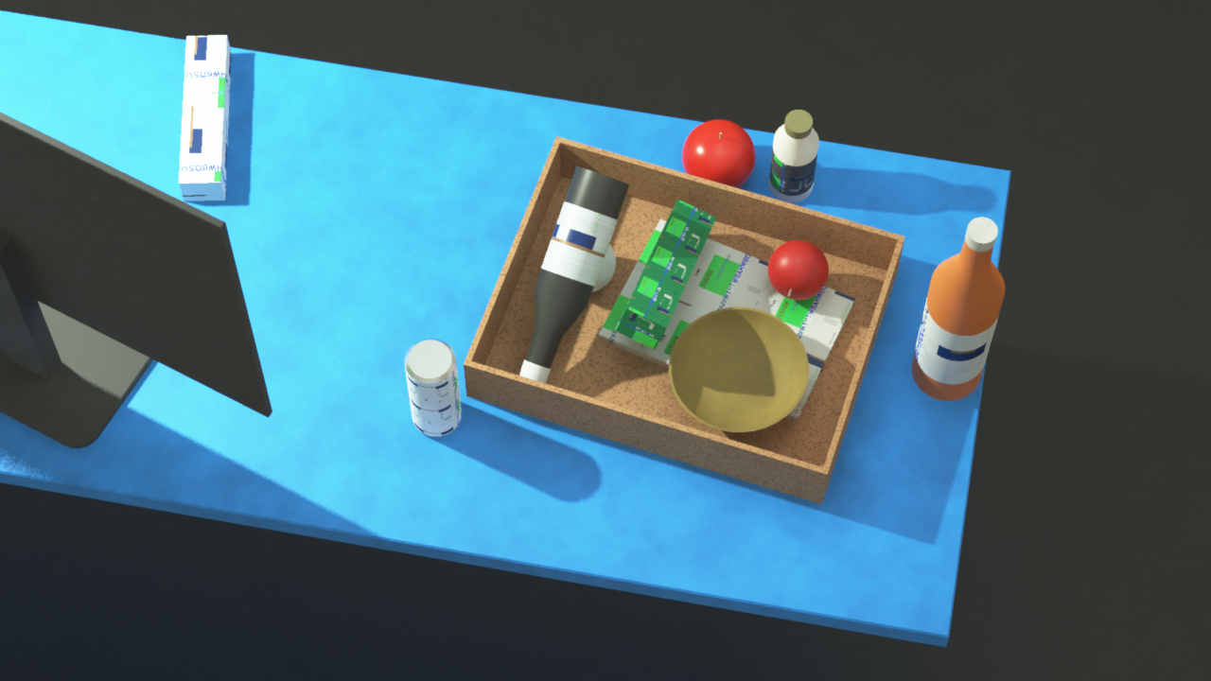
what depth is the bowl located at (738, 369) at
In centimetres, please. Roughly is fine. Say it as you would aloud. two hundred eighty-one centimetres
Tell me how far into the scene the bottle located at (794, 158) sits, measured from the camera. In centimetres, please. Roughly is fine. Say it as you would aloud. two hundred eighty-five centimetres
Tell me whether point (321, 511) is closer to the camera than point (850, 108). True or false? true
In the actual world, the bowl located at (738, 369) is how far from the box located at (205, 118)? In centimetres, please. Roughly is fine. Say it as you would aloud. sixty-seven centimetres
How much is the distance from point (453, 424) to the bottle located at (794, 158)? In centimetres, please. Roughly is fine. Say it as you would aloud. forty-seven centimetres
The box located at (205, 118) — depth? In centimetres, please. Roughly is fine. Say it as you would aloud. two hundred ninety-four centimetres
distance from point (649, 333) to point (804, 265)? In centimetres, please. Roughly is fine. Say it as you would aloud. nineteen centimetres
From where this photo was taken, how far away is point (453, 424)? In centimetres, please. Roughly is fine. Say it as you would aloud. two hundred seventy-eight centimetres
